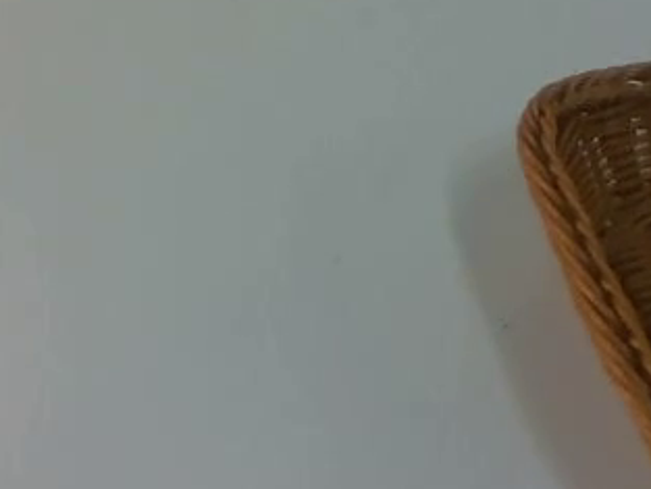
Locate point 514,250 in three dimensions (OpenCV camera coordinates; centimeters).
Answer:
(7.8, 0.3, 52.6)

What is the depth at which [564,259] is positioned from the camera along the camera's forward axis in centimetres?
44.6

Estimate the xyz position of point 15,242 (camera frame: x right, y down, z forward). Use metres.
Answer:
(-0.132, -0.001, 0.549)

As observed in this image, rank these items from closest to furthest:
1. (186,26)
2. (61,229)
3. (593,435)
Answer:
(593,435) → (61,229) → (186,26)

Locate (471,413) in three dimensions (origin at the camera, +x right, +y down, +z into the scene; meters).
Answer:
(0.054, 0.063, 0.474)

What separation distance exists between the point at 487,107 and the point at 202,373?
18.9 cm

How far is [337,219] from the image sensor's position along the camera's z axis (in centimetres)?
54.4

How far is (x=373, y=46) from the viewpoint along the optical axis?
2.034ft

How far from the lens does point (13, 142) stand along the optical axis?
591mm

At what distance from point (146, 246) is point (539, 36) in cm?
21.9

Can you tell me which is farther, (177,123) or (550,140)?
(177,123)

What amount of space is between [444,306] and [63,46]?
9.81 inches

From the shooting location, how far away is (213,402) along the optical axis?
19.13 inches

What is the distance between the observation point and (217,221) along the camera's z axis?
0.549 m

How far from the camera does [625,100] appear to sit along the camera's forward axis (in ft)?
1.613

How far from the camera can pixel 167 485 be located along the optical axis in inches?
18.23

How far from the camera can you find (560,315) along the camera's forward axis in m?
0.502

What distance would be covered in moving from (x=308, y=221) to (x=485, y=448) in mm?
134

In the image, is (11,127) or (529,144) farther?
(11,127)

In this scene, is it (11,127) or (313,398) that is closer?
(313,398)

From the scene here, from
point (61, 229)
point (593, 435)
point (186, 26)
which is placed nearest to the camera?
point (593, 435)

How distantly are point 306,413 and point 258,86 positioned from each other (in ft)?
0.621

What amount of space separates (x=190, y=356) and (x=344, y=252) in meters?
0.079
